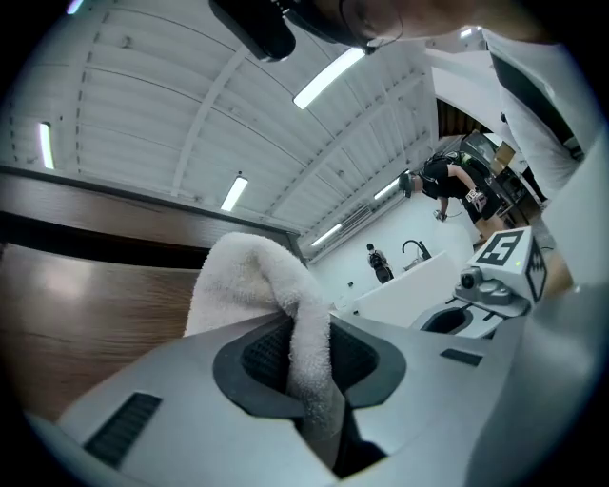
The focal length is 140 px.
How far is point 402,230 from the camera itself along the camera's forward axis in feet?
14.413

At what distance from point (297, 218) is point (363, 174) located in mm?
2190

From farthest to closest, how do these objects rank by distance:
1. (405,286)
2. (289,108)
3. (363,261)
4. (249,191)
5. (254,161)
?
(363,261) → (249,191) → (254,161) → (289,108) → (405,286)

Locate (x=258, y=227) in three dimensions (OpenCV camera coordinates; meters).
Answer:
(-0.082, -0.023, 0.232)

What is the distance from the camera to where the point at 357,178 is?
11.508 ft

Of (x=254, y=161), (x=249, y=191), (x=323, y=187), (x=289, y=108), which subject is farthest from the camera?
(x=323, y=187)

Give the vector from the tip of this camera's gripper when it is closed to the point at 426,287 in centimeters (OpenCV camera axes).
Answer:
(77.6, 25.2, 64.9)

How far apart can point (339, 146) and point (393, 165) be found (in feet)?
6.713

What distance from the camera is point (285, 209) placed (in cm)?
356.3

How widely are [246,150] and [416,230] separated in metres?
5.182

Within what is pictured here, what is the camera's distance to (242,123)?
1.590 metres

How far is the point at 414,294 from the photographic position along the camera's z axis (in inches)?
31.58

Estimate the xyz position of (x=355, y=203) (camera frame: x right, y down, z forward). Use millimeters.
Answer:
(1434, -1153, 4095)

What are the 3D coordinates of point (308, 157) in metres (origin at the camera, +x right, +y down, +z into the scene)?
(0.025, -1.630, 2.539)

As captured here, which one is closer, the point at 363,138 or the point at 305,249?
the point at 363,138

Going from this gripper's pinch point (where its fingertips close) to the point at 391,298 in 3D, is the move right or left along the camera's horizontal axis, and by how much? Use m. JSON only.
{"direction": "right", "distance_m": 0.589}

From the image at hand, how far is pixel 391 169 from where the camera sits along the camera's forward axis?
3.349 metres

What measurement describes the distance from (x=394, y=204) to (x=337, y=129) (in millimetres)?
3643

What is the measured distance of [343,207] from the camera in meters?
4.240

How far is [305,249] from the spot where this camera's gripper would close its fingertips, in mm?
5355

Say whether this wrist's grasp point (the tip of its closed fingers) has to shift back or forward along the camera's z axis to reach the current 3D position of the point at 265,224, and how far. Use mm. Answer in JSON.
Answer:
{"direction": "forward", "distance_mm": 133}

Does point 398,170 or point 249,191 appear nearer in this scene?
point 249,191

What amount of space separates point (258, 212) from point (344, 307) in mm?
4527

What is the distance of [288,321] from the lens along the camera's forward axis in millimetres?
79

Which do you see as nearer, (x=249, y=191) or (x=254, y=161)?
(x=254, y=161)

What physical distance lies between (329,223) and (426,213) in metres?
3.356

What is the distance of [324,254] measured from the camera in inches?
227.93
